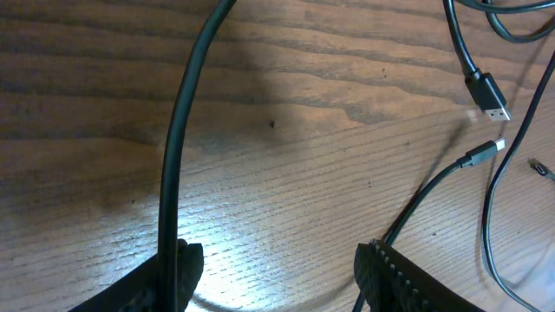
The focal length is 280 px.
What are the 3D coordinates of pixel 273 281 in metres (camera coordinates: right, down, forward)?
(-0.003, 0.066, 0.149)

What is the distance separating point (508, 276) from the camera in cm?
27.1

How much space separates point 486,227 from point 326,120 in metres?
0.189

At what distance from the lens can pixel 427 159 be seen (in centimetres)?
19.1

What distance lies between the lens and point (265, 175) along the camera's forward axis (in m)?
0.138

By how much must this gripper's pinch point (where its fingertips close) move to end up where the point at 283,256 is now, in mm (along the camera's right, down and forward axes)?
(3, 19, 54)

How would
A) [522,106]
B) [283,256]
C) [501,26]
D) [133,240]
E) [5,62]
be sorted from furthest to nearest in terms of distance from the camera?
[522,106], [501,26], [283,256], [133,240], [5,62]

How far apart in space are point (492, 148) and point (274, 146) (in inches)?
6.78

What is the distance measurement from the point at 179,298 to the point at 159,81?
79mm

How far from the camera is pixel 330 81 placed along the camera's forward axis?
0.147m

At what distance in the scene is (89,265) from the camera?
0.357 feet

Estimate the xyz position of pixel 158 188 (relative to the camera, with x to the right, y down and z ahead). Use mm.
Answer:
(-50, 13, 116)

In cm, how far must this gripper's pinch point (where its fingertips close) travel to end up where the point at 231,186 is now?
4.6

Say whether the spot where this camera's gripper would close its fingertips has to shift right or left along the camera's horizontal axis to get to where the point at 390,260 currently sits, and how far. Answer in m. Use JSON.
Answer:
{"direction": "right", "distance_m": 0.033}

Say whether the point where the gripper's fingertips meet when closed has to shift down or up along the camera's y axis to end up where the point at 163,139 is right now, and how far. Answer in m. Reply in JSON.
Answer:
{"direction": "up", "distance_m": 0.040}

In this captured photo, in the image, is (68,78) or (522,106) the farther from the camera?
(522,106)

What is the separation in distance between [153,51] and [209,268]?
0.097 m

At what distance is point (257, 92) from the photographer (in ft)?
0.426

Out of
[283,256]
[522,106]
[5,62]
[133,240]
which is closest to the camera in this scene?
[5,62]

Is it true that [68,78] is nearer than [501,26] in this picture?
Yes

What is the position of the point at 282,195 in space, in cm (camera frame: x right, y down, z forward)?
(0.1, 2.0, 14.4)

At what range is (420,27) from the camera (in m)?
0.171

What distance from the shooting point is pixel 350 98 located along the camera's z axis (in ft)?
0.507

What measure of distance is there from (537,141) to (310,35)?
0.257 m

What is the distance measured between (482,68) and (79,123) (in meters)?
0.251

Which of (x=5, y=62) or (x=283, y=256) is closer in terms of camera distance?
(x=5, y=62)

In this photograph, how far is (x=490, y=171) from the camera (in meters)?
0.229
